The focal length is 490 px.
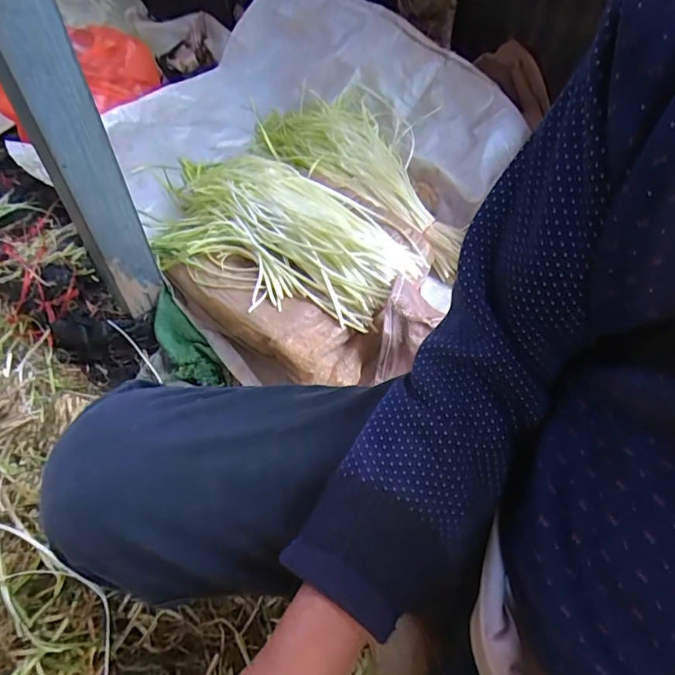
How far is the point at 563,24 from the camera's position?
943 millimetres

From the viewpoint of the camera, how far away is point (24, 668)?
0.500m

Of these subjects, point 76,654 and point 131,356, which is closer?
point 76,654

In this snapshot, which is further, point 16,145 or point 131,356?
point 16,145

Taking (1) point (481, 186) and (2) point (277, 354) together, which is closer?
(2) point (277, 354)

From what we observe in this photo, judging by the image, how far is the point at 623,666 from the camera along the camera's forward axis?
25.3cm

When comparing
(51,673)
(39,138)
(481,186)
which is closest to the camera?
(51,673)

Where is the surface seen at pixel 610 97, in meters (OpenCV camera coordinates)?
(0.122, -0.107, 0.220)

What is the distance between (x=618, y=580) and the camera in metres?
0.257

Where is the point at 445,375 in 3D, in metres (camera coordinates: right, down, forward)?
(0.075, 0.026, 0.342)

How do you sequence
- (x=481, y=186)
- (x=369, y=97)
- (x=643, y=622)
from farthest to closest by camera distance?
1. (x=369, y=97)
2. (x=481, y=186)
3. (x=643, y=622)

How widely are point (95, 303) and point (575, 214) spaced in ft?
2.925

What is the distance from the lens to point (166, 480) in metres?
0.311

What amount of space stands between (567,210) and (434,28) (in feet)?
3.357

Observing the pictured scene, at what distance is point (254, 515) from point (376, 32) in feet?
3.659

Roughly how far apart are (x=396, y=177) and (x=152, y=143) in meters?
0.580

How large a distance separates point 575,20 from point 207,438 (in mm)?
1047

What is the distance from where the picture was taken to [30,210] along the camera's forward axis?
109.3 centimetres

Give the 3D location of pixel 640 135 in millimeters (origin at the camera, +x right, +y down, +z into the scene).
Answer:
(129, -86, 210)

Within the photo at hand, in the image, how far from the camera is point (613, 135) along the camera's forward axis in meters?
0.223

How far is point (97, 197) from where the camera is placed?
707 mm

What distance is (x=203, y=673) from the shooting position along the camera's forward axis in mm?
622

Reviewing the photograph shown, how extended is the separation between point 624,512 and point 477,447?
87mm
